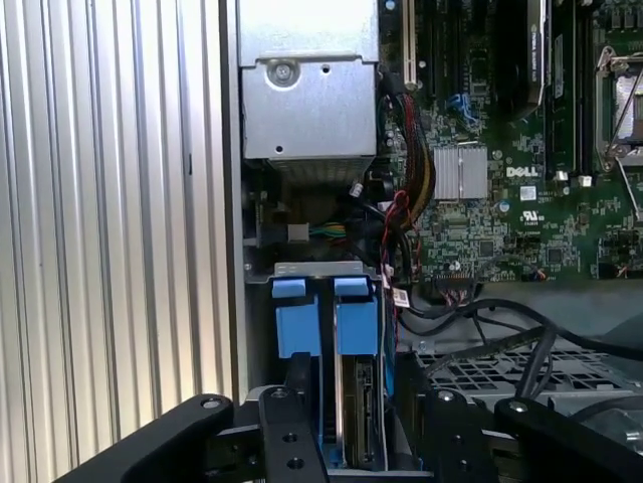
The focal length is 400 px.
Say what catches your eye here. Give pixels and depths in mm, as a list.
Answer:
- disk [360,427]: 207 mm

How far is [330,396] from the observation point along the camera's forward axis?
219mm

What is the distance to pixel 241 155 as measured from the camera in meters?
0.189

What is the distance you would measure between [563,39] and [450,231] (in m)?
0.173

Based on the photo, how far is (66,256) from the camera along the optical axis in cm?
34.7

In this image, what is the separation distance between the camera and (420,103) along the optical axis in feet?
1.069

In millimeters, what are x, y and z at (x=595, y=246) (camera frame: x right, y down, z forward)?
(232, -1, 333)

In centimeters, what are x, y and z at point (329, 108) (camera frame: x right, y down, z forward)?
(0.4, -6.5, 18.6)

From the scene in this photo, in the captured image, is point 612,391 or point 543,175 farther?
point 543,175

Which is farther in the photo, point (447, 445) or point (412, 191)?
point (412, 191)

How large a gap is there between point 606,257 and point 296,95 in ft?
0.996

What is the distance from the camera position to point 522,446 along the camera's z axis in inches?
4.03

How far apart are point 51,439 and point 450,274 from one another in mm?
380

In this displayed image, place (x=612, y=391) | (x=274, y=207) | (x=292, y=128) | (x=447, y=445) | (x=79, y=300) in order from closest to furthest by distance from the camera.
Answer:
1. (x=447, y=445)
2. (x=292, y=128)
3. (x=274, y=207)
4. (x=612, y=391)
5. (x=79, y=300)

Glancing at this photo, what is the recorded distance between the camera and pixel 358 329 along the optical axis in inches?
7.83

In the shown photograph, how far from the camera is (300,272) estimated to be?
199mm

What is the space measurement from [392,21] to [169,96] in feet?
0.652

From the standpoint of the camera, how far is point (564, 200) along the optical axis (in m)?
0.330
